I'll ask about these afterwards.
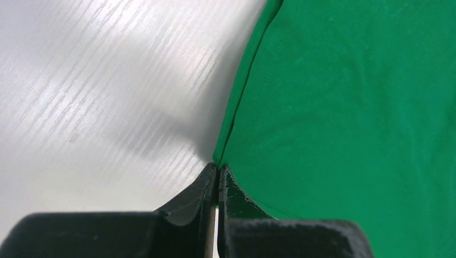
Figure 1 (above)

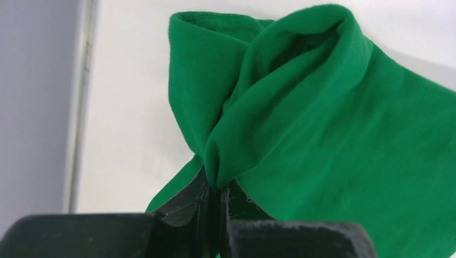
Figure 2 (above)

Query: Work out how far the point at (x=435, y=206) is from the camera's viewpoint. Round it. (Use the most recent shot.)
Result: 7 inches
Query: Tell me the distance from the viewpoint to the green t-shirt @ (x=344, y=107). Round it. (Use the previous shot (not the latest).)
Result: 7 inches
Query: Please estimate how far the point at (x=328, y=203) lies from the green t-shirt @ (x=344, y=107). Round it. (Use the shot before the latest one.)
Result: 3 inches
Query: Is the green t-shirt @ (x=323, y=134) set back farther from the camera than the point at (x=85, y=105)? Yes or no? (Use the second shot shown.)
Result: No
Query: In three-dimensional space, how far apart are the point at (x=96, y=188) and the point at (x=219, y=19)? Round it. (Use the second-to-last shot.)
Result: 6 inches
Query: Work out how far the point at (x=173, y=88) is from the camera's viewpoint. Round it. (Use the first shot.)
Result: 6 inches
